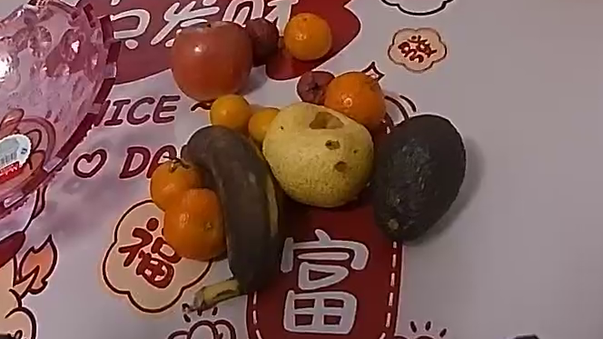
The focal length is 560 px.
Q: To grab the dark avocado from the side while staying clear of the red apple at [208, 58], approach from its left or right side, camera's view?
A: Right
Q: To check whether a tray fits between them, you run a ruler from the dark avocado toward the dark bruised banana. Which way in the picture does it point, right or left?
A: Left
